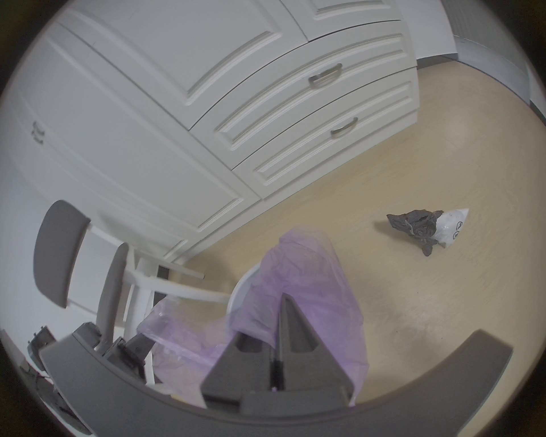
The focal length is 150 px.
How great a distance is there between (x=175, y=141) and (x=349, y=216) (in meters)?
0.586

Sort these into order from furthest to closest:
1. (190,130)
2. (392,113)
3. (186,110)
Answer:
(392,113), (190,130), (186,110)

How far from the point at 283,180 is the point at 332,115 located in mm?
284

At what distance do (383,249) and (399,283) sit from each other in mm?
101

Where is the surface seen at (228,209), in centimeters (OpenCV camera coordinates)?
(-18.7, -3.8, 60.9)

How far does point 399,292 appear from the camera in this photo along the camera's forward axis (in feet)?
0.901

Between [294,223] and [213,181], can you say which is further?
[294,223]

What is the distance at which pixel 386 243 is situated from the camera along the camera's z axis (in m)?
0.347

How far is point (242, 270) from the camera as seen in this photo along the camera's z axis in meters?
0.593

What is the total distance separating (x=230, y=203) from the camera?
23.24 inches

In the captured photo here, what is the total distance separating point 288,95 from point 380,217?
439 millimetres

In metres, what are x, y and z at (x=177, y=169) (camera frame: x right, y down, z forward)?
(-0.312, -0.162, 0.419)

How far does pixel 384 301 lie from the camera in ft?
0.938

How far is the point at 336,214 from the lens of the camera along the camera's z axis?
0.480 meters

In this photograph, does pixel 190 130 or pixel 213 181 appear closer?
pixel 190 130

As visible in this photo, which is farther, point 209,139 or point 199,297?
point 209,139

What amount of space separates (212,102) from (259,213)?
473mm

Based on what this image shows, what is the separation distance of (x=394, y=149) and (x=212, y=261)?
980 millimetres

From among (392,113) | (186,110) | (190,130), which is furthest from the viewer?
(392,113)

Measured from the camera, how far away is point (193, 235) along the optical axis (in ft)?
2.257

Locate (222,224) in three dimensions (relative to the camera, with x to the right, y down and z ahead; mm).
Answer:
(-236, 28, 670)

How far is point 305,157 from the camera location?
494 mm

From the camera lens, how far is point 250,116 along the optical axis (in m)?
0.353
